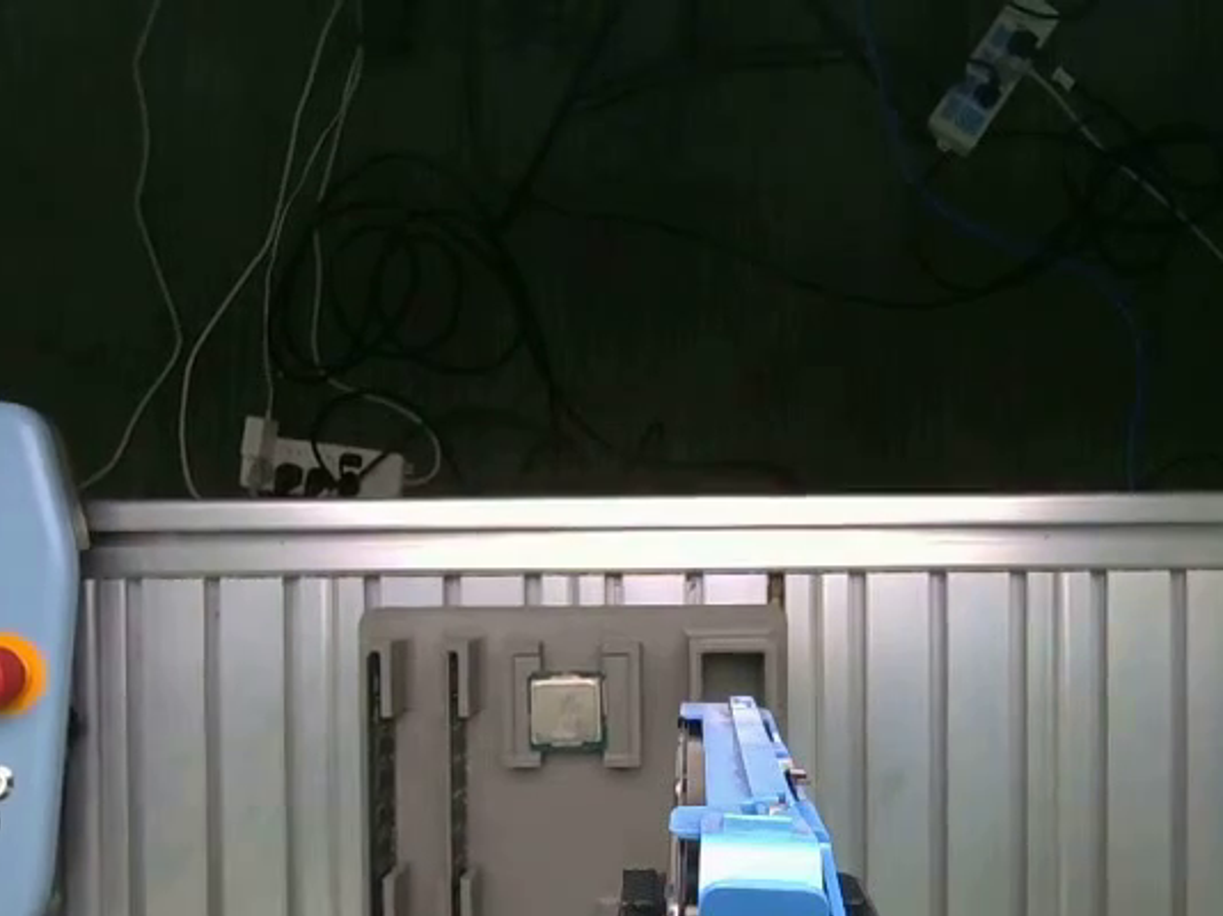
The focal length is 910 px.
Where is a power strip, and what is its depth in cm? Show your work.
Position in the image: (271, 456)
Edge pixels: (242, 451), (401, 493)
Size in the image = sqrt((401 - 242)**2 + (493 - 451)**2) = 164 px
Real size ~ 22.9 cm
Depth = focal length * real size / size in the image = 910 * 22.9 / 164 = 127.1 cm
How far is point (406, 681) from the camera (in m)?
0.433
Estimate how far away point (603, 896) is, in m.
0.437
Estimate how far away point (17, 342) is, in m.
1.290
